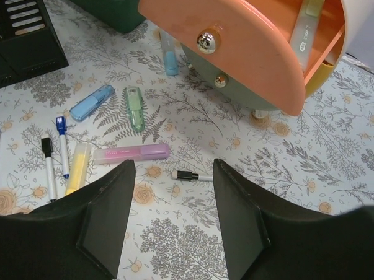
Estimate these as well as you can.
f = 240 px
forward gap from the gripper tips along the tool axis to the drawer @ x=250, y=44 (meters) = 0.115
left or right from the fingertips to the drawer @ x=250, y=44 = right
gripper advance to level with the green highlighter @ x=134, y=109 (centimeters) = 21.5
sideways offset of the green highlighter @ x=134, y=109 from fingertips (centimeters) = left 6.9
